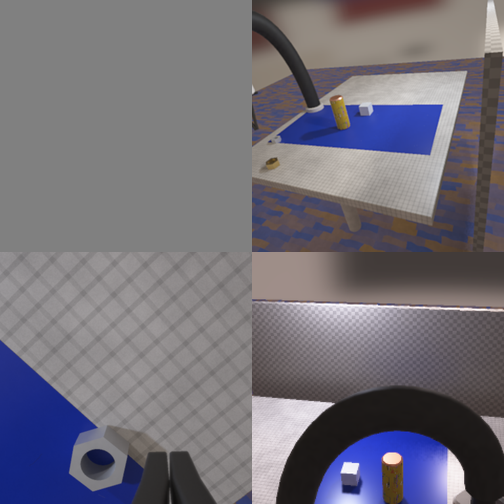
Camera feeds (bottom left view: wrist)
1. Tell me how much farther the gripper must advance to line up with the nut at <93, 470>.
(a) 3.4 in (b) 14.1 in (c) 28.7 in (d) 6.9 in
a
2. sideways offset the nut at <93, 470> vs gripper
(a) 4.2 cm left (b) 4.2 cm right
a
